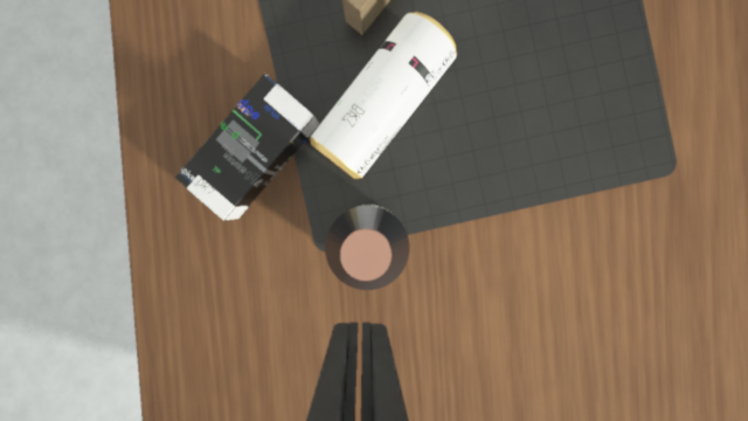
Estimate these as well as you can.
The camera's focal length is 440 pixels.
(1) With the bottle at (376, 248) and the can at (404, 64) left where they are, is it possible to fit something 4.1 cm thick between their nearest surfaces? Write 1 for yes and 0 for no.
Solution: 0
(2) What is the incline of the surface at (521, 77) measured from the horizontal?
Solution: ~0 deg
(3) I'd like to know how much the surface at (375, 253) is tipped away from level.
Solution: ~0 deg
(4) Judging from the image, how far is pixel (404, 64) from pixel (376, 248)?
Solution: ~15.5 cm
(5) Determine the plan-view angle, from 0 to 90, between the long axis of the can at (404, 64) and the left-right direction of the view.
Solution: ~52 deg
